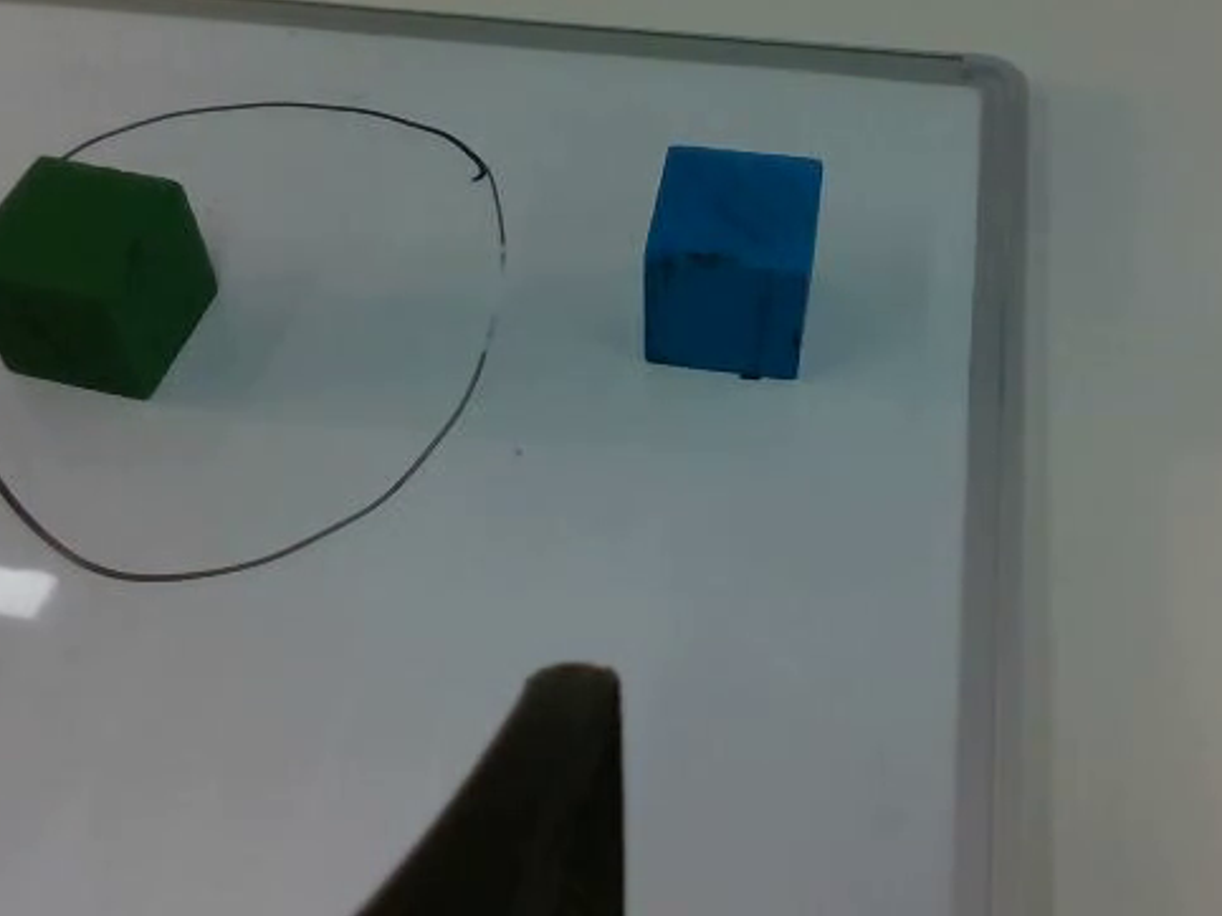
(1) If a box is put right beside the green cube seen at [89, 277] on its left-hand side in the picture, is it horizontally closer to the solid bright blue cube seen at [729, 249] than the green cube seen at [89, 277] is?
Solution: No
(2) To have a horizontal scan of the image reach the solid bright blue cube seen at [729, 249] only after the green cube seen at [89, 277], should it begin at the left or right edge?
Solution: Left
